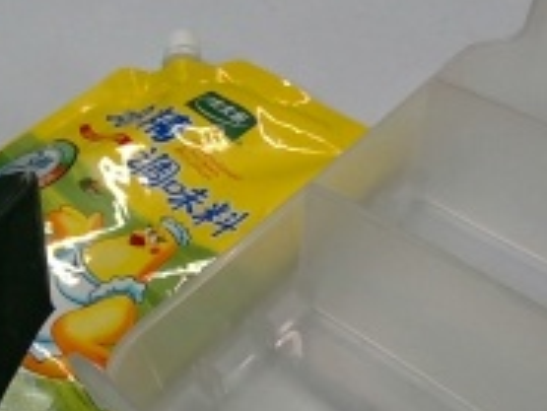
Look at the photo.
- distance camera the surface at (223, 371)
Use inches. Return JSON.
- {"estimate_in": 8.6}
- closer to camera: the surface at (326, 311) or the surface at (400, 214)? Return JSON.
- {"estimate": "surface at (326, 311)"}
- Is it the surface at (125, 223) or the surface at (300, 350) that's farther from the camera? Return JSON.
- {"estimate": "surface at (125, 223)"}
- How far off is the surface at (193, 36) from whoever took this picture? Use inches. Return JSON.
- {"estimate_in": 15.2}
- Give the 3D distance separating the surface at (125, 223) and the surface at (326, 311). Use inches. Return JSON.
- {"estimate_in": 3.7}
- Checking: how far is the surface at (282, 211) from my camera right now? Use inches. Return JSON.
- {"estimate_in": 8.0}
